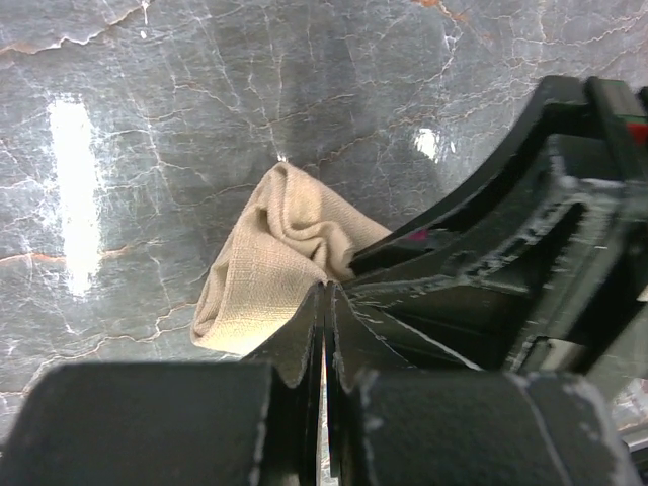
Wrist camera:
**distance camera point (x=163, y=323)**
about 17.4 centimeters

**distance camera point (x=127, y=330)**
about 16.9 centimeters

**distance camera point (x=374, y=266)**
about 15.8 centimeters

**distance camera point (x=234, y=327)**
about 15.6 centimeters

**distance camera point (x=41, y=261)**
about 15.0 centimeters

